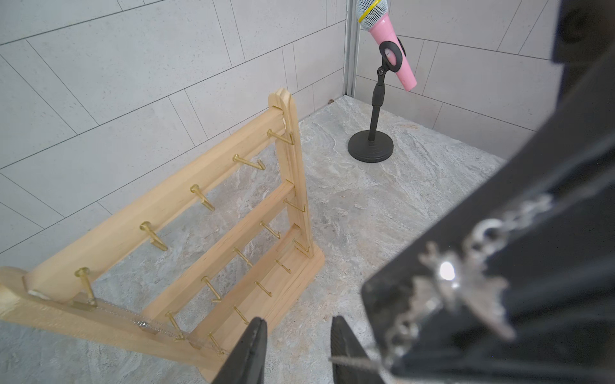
the jewelry display stand at (166,203) depth along approach from the jaw tips (meters) ... 0.07
the free hook at (247,162) distance (gripper tips) (meters) ... 0.13
the jewelry display stand at (166,203) vertical offset from gripper line, tool frame (meters; count up as positive) ... 0.02
the jewelry display stand at (166,203) L/R of the fingertips ... left
